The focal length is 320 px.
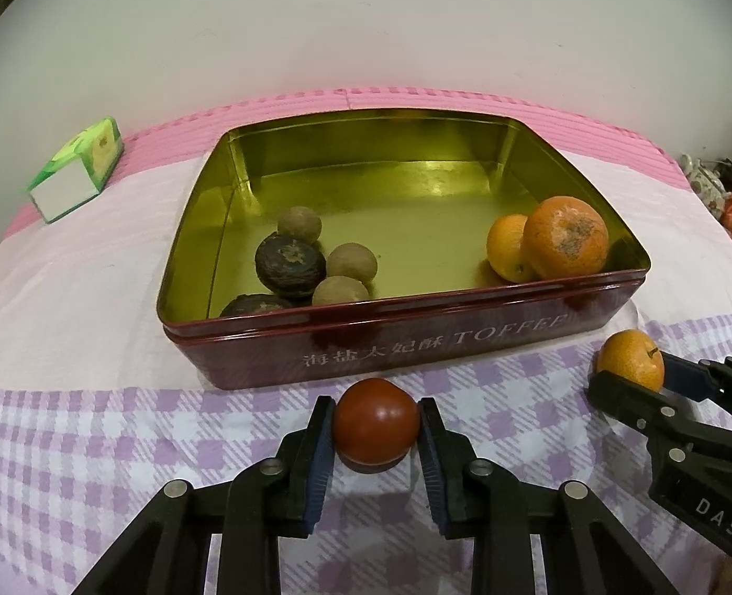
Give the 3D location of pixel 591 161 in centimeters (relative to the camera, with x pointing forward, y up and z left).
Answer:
(30.3, 17.7, -27.8)

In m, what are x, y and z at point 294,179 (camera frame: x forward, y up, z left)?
(0.236, 0.093, 0.056)

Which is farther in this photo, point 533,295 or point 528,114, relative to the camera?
point 528,114

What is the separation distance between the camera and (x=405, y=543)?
96 mm

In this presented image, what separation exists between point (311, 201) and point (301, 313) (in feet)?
0.45

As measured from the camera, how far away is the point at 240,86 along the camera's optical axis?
355 mm

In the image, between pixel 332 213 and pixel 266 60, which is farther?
pixel 266 60

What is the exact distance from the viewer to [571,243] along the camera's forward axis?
0.12 m

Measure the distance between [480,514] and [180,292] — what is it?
0.446ft

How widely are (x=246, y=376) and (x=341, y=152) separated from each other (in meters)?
0.19

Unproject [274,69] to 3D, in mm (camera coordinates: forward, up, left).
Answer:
(347, 313, 125)

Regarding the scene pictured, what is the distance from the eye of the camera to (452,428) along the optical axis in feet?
0.41

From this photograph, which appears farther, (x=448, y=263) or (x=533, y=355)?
(x=448, y=263)

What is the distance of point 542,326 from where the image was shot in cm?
13.6

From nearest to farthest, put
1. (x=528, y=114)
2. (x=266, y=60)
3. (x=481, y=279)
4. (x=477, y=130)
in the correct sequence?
(x=481, y=279) → (x=477, y=130) → (x=266, y=60) → (x=528, y=114)

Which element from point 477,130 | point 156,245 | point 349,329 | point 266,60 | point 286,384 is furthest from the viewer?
point 266,60

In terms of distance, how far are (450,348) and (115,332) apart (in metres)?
0.19

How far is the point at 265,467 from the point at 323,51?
461mm

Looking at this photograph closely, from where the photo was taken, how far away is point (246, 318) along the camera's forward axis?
0.328 ft

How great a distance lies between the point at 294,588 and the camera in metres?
0.08

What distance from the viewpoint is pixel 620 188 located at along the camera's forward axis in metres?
0.27

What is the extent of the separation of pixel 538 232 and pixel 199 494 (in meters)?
0.16

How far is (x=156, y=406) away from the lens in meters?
0.13
